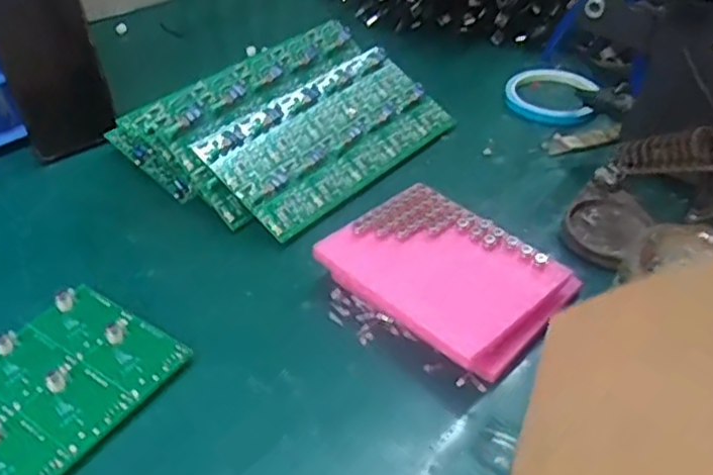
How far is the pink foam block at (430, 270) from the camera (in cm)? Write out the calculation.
Edges: (360, 216), (538, 333)
Real size ~ 14.7 cm
Size in the image = sqrt((538 - 360)**2 + (333 - 216)**2) = 213 px
Focal length ~ 680 px
Depth = focal length * real size / size in the image = 680 * 14.7 / 213 = 46.9 cm
